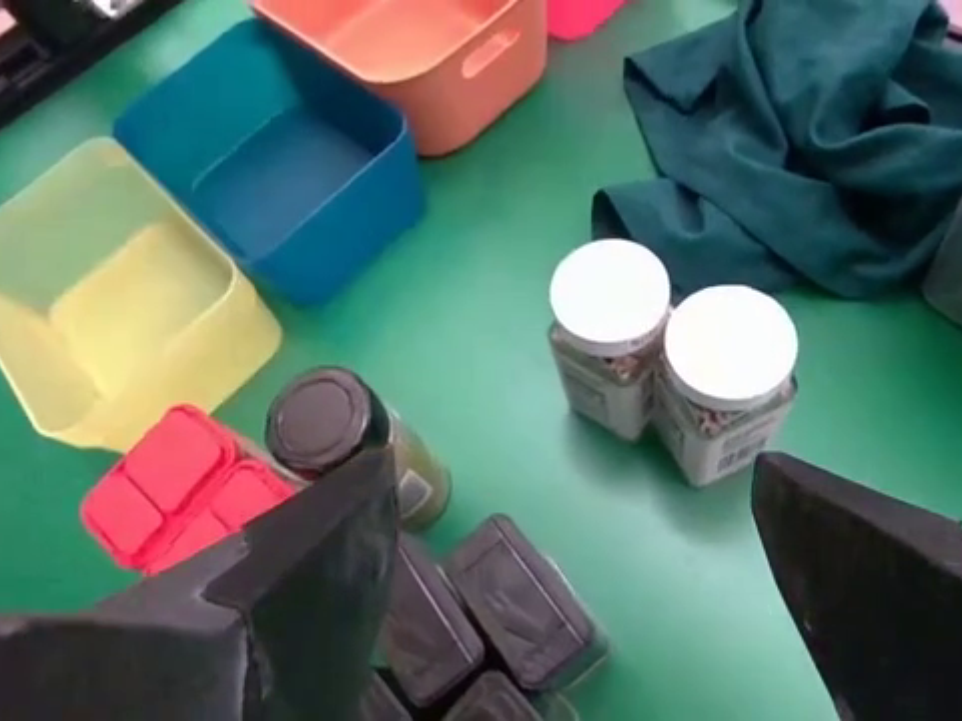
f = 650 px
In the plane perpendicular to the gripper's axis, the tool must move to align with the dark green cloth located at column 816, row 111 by 0.14 meters to the right and 0.06 meters up.
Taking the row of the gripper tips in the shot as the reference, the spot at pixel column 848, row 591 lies below it.
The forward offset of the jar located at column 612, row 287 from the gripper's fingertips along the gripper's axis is 0.15 meters.
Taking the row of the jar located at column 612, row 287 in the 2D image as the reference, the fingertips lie below it.
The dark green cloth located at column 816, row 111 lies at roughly 0.32 meters from the camera.
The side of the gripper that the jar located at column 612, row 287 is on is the right.
